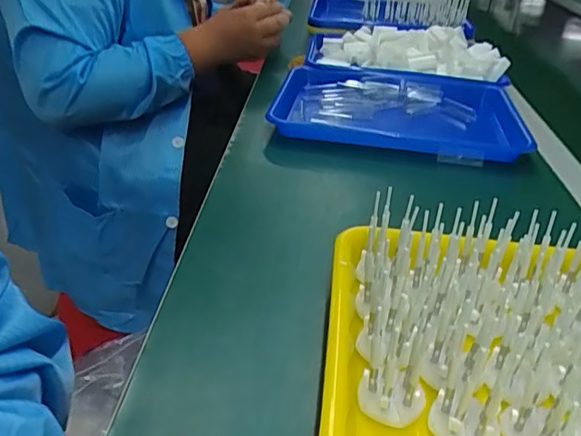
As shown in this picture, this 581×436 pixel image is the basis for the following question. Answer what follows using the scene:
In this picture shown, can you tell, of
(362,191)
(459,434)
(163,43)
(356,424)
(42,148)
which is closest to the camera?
(459,434)

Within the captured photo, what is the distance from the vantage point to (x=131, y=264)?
993 millimetres

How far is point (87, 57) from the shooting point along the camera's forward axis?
798 mm

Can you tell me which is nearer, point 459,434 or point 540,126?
point 459,434

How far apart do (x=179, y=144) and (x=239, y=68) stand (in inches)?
10.26

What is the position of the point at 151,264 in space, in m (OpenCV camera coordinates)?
(-0.260, 0.086, 0.992)

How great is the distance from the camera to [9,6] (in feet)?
2.60

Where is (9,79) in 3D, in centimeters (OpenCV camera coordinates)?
(-45.5, -22.5, 85.9)

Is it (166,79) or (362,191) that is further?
(166,79)

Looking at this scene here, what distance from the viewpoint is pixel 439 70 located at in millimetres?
886

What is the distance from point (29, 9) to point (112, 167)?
0.910 feet

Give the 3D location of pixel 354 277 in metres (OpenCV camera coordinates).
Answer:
(0.051, 0.047, 0.421)

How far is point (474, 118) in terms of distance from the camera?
76.6 cm

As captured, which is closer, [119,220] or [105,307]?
[119,220]

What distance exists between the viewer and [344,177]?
623 mm

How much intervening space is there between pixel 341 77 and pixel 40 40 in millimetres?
458

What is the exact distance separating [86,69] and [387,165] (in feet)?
1.58

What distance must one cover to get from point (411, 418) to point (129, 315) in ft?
2.95

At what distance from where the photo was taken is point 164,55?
84.7 centimetres

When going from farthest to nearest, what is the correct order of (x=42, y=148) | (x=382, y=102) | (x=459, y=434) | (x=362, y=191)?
(x=42, y=148) → (x=382, y=102) → (x=362, y=191) → (x=459, y=434)

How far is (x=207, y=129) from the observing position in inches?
45.32

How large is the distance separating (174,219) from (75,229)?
0.20 m

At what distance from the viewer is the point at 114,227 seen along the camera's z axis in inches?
37.90
